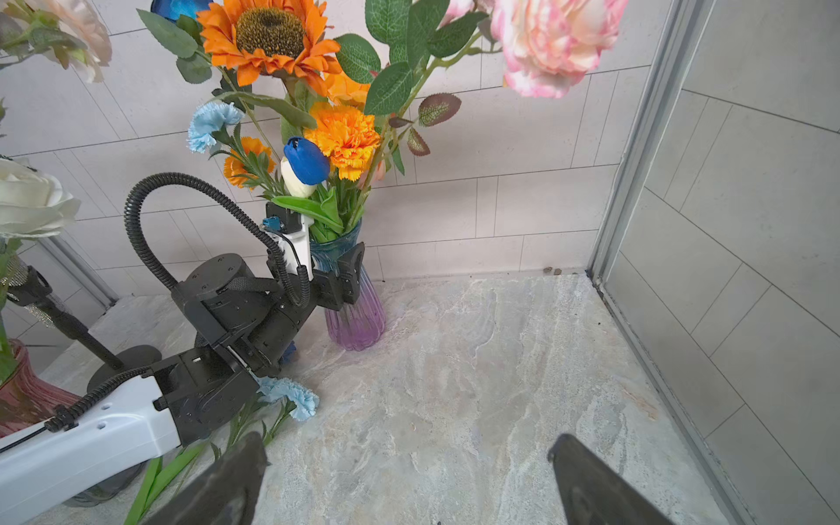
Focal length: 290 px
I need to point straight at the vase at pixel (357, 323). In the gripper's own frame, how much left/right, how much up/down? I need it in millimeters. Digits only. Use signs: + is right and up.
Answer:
[-94, -208]
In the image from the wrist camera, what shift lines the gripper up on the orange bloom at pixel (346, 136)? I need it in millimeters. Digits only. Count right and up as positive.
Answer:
[-68, 71]
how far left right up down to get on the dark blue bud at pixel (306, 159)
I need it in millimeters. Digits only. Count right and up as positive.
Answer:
[-103, 53]
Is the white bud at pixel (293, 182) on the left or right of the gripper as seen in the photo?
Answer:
left
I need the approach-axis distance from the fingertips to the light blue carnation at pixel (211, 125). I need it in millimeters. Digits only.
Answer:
238
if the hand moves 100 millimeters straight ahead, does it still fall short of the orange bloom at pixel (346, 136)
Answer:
Yes
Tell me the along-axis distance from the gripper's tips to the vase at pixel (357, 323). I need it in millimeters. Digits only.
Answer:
354
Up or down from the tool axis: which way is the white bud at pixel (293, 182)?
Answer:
up
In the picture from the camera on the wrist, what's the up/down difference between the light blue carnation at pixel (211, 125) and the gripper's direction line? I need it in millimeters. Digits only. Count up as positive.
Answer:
81
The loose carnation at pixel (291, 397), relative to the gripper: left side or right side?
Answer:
left
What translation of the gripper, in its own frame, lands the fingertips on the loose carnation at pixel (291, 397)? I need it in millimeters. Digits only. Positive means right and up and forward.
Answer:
[-176, -256, 247]
